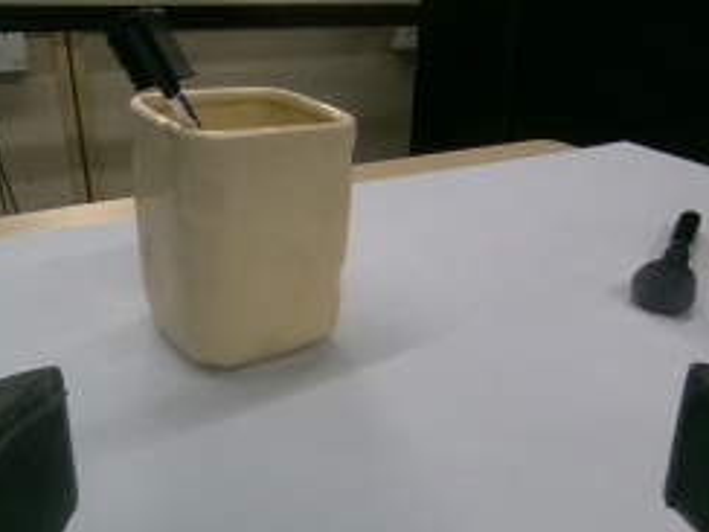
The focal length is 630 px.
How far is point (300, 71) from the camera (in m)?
1.669
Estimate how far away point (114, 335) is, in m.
0.316
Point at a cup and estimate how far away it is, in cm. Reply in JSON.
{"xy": [242, 225], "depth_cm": 25.2}
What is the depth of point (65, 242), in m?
0.404
